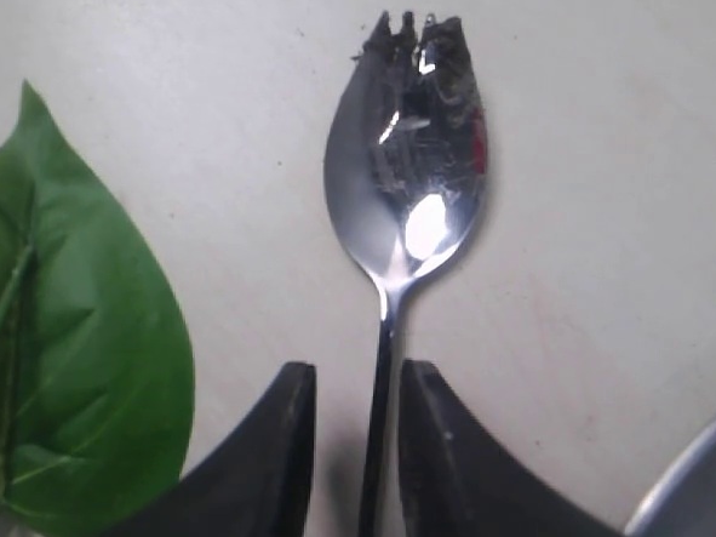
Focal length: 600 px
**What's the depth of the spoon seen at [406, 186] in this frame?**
I'd estimate 145 mm.

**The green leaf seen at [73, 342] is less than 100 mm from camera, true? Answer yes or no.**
No.

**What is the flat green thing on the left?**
a leaf

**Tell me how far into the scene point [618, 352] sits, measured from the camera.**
Point [618, 352] sits about 143 mm away.

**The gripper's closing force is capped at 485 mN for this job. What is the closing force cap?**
The closing force is capped at 485 mN.

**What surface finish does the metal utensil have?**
shiny and reflective

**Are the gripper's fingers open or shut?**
slightly open

